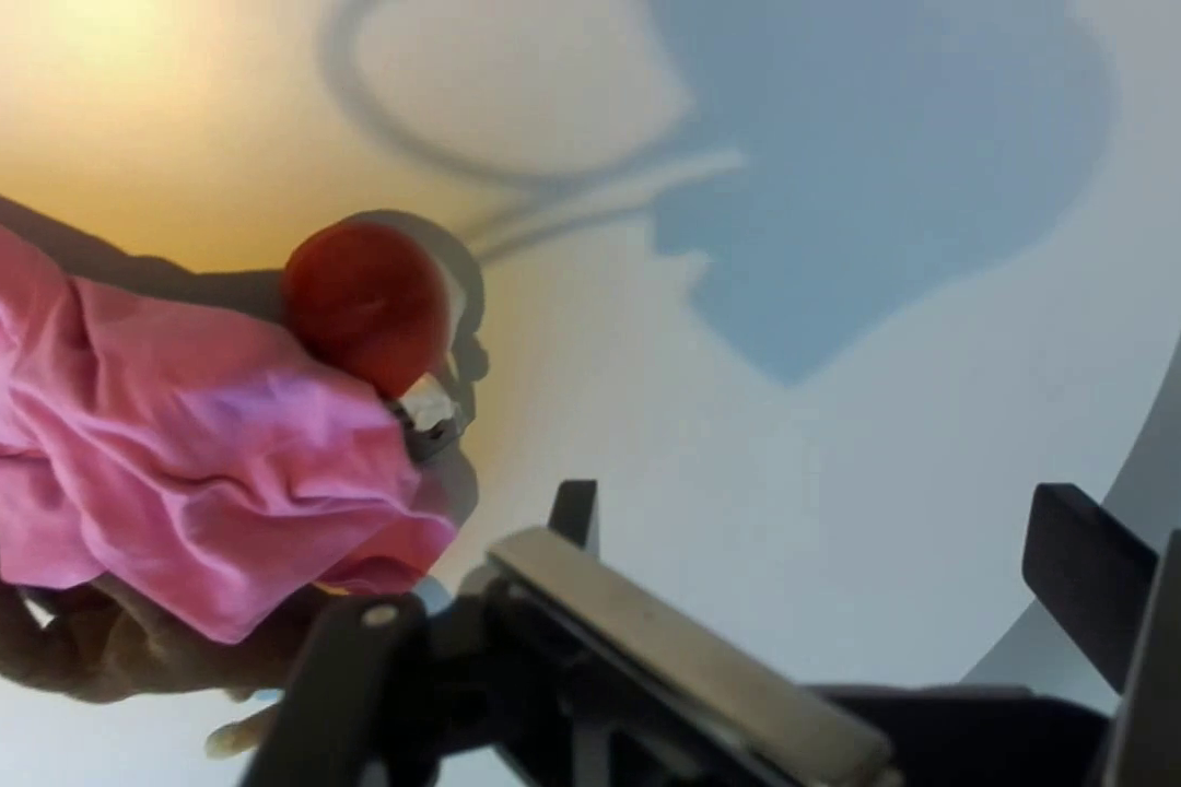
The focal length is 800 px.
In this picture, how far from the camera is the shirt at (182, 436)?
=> 34.6cm
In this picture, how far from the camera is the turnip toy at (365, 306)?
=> 34.2cm
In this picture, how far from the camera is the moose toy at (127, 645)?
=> 39.1cm
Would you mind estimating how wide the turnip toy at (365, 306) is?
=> 7.8cm
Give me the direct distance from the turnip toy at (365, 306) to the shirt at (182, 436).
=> 9.8cm
